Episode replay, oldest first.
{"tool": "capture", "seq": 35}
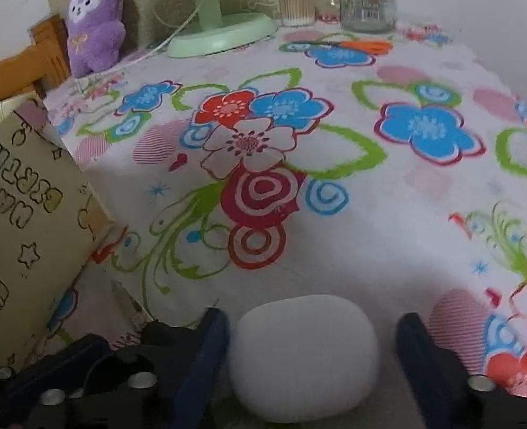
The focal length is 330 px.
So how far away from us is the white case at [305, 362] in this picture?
Approximately 94 millimetres.
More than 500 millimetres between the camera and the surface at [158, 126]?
No
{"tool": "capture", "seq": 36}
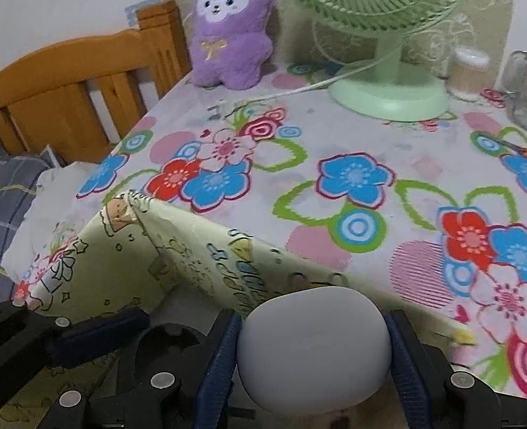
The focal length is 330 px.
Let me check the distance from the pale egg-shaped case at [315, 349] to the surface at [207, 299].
It's about 127 millimetres.
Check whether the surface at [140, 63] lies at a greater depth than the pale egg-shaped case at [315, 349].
Yes
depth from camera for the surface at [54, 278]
149 millimetres.
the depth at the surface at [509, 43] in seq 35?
Its depth is about 445 millimetres.
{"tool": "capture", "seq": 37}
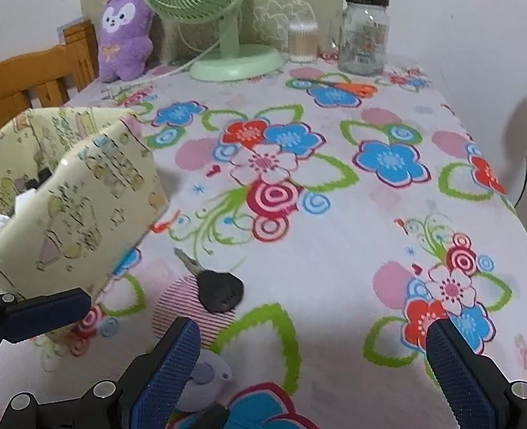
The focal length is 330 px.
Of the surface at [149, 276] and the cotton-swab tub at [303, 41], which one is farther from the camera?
Looks like the cotton-swab tub at [303, 41].
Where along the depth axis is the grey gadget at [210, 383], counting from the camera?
It's about 163 millimetres away.
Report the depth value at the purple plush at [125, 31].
I'd estimate 531 millimetres.
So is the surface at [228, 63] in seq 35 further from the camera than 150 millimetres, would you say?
Yes
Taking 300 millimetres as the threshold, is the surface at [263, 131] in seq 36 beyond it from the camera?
Yes
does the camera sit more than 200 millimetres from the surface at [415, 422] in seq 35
No
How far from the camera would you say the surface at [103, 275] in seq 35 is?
Estimated at 166 millimetres.
